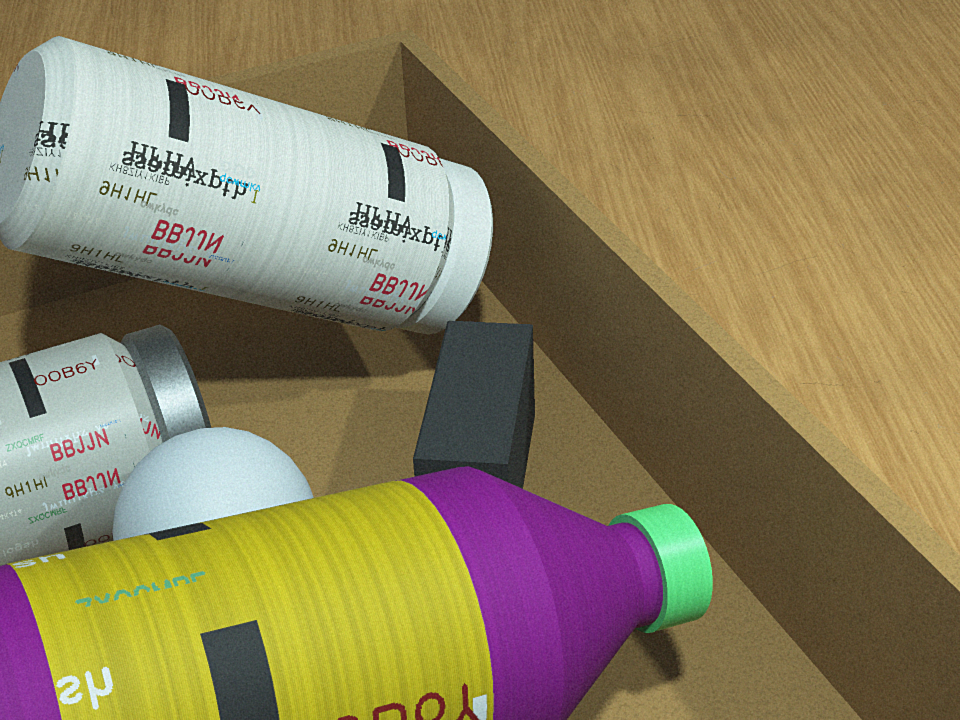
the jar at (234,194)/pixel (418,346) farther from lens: pixel (418,346)
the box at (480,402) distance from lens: 487 mm
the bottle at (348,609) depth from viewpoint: 330 mm
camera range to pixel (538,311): 564 mm
